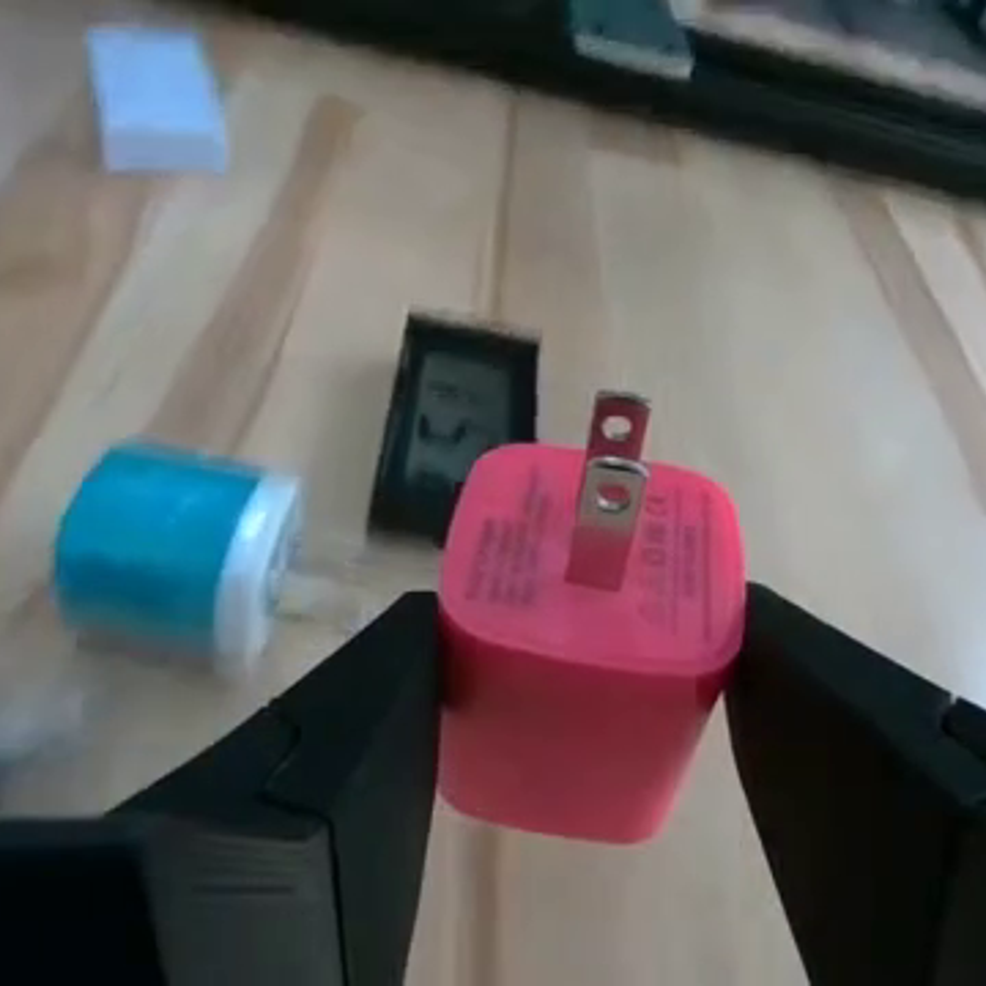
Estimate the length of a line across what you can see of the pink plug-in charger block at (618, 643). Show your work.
Actual size ~ 3.0 cm
Opposite edges: (447, 643), (740, 643)
Size in pixels = 740 - 447 = 293 px
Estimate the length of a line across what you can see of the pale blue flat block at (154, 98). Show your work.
Actual size ~ 3.5 cm
Opposite edges: (94, 98), (220, 98)
Size in pixels = 220 - 94 = 126 px
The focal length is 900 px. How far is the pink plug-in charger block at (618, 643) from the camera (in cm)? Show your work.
Distance from the camera = focal length * actual size / size in pixels = 900 * 3.0 / 293 = 9.2 cm
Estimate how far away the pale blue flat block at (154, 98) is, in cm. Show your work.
Distance from the camera = focal length * actual size / size in pixels = 900 * 3.5 / 126 = 25.0 cm
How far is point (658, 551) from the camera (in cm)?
10.0
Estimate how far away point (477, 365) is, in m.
0.218
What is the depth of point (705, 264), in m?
0.303
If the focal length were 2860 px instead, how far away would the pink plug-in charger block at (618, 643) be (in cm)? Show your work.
Distance from the camera = focal length * actual size / size in pixels = 2860 * 3.0 / 293 = 29.3 cm
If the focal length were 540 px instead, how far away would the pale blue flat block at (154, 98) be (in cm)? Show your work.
Distance from the camera = focal length * actual size / size in pixels = 540 * 3.5 / 126 = 15.0 cm
